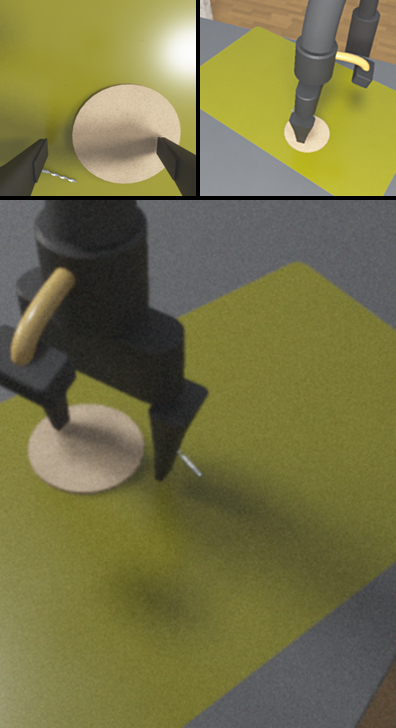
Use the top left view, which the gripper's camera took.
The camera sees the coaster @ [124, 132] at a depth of 0.183 metres.
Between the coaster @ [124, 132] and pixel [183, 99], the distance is 0.062 metres.
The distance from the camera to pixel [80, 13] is 0.160 metres.
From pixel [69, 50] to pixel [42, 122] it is 0.071 metres.
